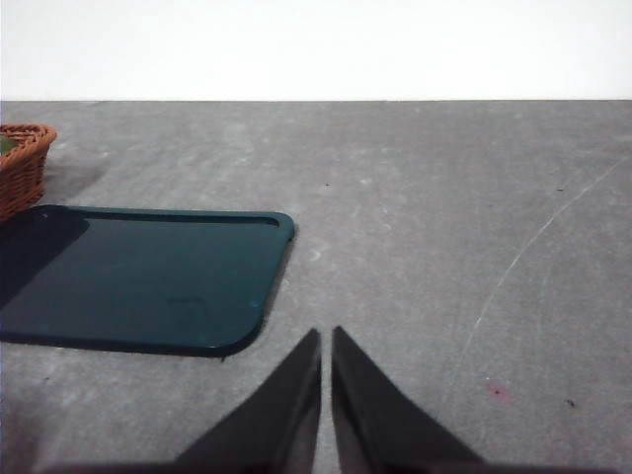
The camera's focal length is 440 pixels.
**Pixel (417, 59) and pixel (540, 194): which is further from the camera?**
Pixel (417, 59)

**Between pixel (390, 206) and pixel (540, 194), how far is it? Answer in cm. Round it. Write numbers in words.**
Fourteen centimetres

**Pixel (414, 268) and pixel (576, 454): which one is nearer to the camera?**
Pixel (576, 454)

